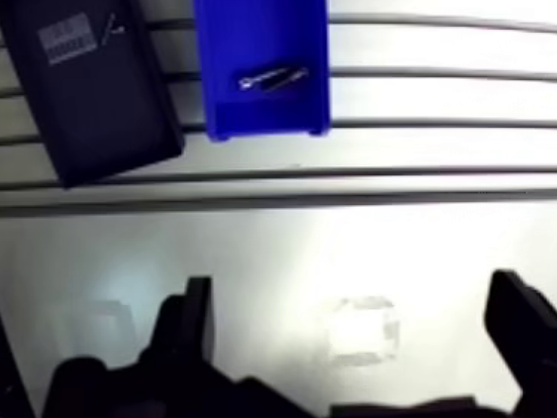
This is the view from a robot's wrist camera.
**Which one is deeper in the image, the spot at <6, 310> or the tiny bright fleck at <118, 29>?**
the spot at <6, 310>

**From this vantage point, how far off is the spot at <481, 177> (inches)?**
approx. 22.2 inches

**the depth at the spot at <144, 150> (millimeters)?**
approx. 531 millimeters

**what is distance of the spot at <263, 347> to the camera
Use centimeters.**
approx. 62.6 centimeters

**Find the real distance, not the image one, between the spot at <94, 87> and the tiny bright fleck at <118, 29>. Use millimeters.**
approx. 61 millimeters

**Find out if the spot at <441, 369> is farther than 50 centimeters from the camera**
yep

